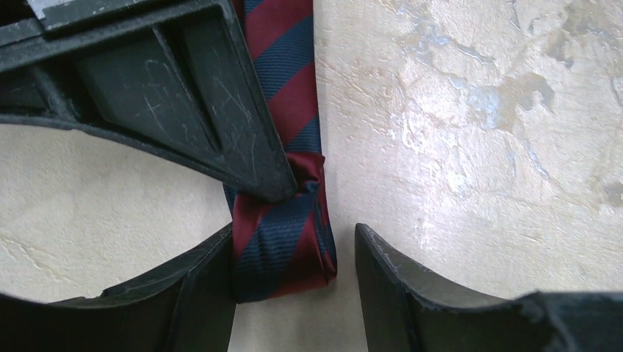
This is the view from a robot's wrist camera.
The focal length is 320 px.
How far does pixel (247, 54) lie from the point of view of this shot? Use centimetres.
10.1

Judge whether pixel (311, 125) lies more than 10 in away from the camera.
No.

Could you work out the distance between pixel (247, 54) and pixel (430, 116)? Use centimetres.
10.5

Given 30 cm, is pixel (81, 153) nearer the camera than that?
Yes.

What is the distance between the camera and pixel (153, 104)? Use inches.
4.1

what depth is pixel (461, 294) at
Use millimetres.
70

